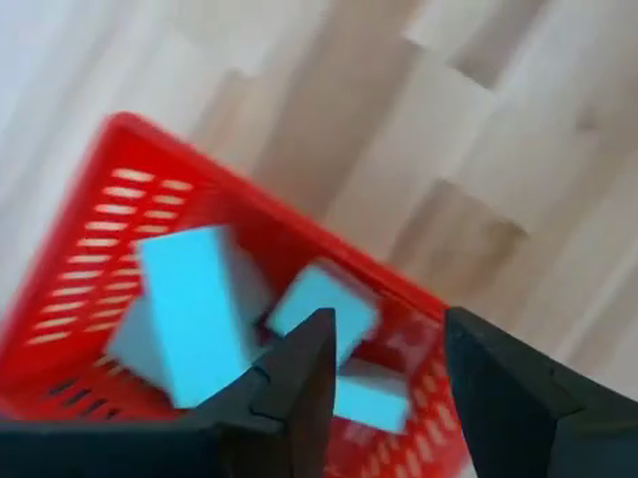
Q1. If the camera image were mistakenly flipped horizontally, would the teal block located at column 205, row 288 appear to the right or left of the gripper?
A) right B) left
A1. A) right

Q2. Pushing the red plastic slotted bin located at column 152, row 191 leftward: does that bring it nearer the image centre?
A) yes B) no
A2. B) no

